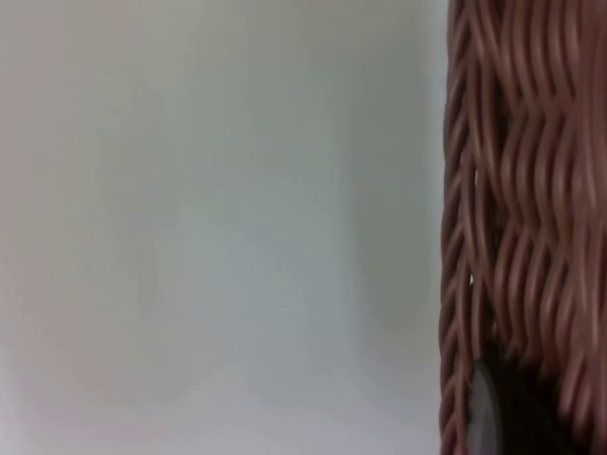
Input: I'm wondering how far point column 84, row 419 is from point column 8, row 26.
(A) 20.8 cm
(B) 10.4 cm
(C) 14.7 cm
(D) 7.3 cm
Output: C
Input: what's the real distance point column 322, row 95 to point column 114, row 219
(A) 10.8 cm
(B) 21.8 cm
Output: A
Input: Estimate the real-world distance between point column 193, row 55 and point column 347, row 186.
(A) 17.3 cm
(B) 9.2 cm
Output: B
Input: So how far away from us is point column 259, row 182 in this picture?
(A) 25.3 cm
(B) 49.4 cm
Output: A
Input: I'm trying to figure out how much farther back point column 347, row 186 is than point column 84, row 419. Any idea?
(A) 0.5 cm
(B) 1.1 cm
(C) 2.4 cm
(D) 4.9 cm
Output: D
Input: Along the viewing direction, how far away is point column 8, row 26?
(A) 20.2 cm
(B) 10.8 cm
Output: A
